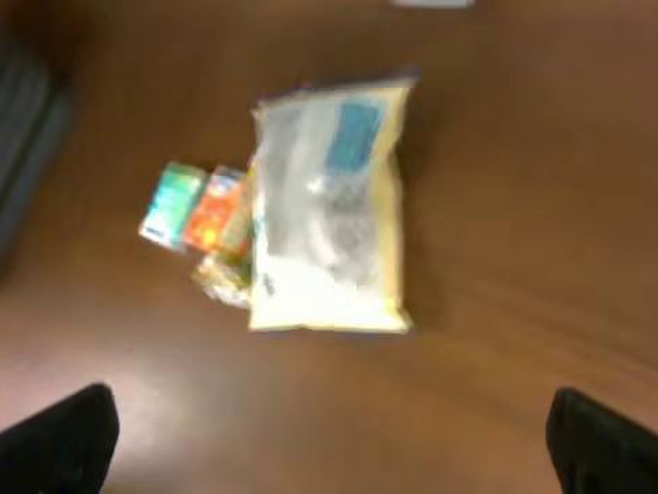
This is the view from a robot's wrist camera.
Does the snack bag at pixel 326,206 surpass 10 inches in width?
A. No
B. Yes
Answer: A.
From the image, estimate how long the snack bag at pixel 326,206 really is.
A. 13.1 inches
B. 7.5 inches
C. 4.4 inches
Answer: B.
Looking at this photo, what's the depth of the snack bag at pixel 326,206?
A. 5.6 inches
B. 3.5 inches
C. 13.7 inches
D. 8.7 inches
Answer: C.
